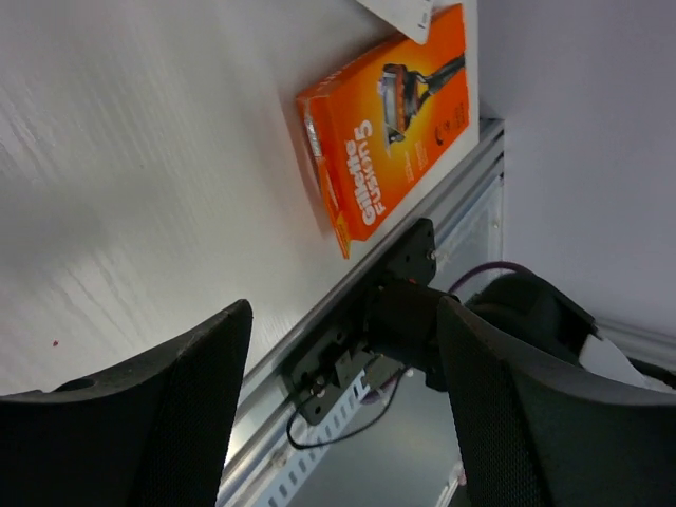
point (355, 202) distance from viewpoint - 0.258 m
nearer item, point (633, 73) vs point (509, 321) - point (509, 321)
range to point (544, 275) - 0.596 m
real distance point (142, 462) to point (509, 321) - 0.216 m
